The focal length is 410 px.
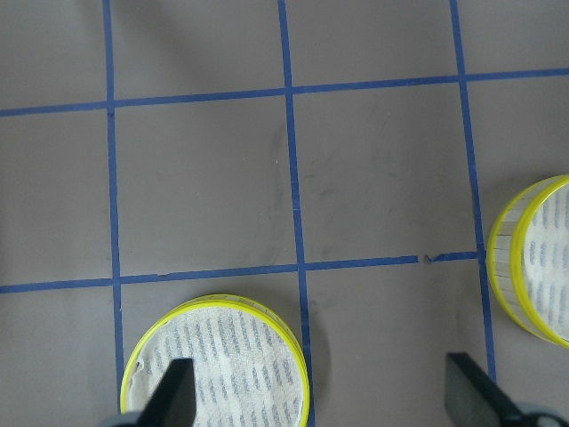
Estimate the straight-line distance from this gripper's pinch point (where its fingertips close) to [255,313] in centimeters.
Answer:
32.4

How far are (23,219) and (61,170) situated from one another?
0.082 meters

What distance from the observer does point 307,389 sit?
471 mm

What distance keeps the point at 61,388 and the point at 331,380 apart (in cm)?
35.2

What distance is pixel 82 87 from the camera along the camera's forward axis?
55.9 centimetres

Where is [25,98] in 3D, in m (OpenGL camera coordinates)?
(-0.361, 0.154, -0.558)

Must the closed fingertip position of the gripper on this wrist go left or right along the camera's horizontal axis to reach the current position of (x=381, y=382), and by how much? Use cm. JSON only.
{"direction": "right", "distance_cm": 10.9}

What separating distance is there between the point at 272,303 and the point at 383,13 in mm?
422

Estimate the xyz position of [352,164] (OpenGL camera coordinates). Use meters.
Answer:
(0.084, 0.063, -0.551)

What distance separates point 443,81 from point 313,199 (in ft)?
0.786

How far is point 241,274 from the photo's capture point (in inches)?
21.36

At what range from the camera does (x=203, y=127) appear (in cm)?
55.5

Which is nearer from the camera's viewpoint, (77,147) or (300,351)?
(300,351)

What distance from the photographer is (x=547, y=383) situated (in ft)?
1.751

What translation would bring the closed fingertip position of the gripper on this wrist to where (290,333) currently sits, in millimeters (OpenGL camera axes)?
(-10, -95, -361)

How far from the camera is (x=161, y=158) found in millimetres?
553

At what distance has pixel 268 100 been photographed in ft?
1.828

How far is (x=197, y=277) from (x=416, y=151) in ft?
1.105

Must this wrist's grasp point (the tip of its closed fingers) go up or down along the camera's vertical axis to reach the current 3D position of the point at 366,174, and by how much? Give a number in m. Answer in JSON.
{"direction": "up", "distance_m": 0.108}

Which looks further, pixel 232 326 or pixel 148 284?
pixel 148 284

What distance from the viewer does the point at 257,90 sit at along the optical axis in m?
0.558

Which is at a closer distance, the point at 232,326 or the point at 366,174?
the point at 232,326

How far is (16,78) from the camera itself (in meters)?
0.560

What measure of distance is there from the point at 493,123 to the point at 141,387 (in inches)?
22.21

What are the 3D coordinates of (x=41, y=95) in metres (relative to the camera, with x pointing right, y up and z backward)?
(-0.339, 0.157, -0.558)
